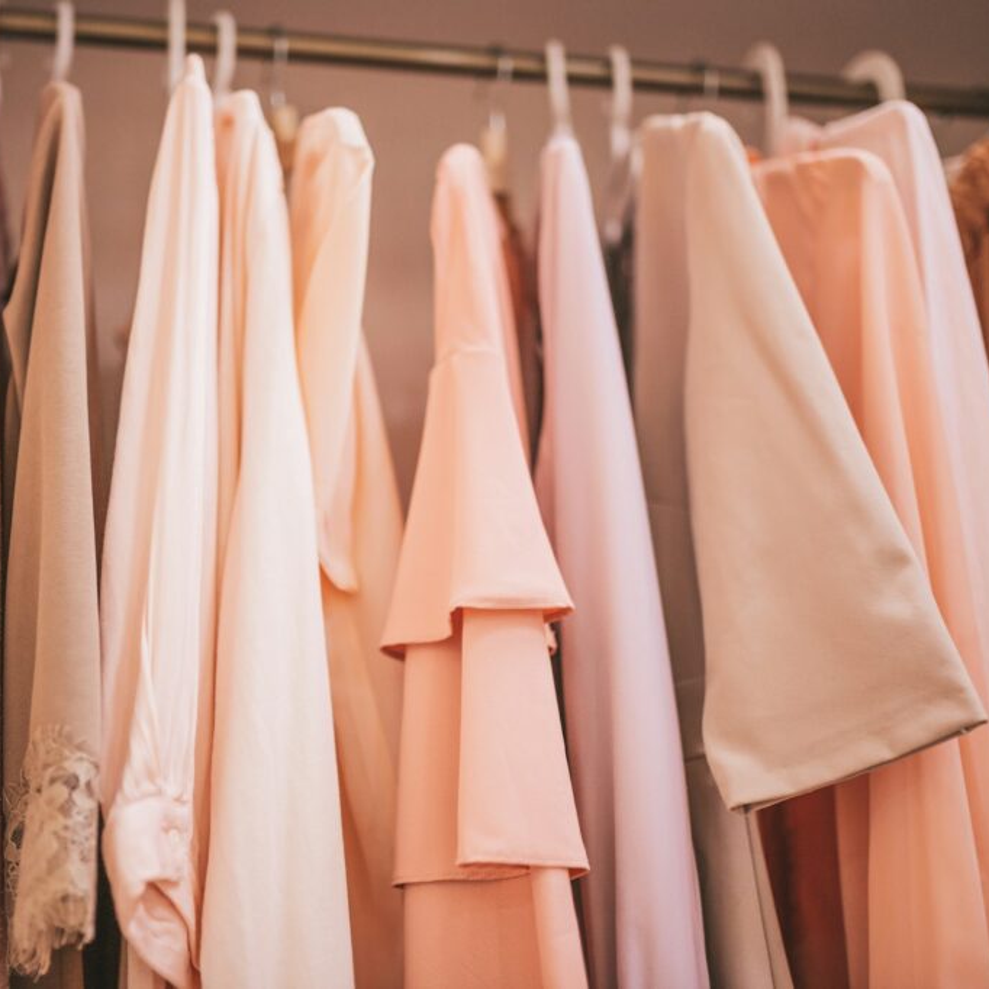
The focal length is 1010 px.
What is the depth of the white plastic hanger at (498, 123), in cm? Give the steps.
Edges: (499, 51), (493, 193)
Real size ≈ 12.3 cm
Apparent size = √((499 - 493)² + (193 - 51)²) = 142 px
Depth = focal length · real size / apparent size = 1010 · 12.3 / 142 = 87.5 cm
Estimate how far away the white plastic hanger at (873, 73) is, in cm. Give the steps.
Edges: (847, 62), (905, 99)
Real size ≈ 6.4 cm
Apparent size = √((905 - 847)² + (99 - 62)²) = 69 px
Depth = focal length · real size / apparent size = 1010 · 6.4 / 69 = 93.7 cm
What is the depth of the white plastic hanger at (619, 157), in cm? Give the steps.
Edges: (623, 47), (615, 244)
Real size ≈ 17.1 cm
Apparent size = √((623 - 615)² + (244 - 47)²) = 197 px
Depth = focal length · real size / apparent size = 1010 · 17.1 / 197 = 87.7 cm
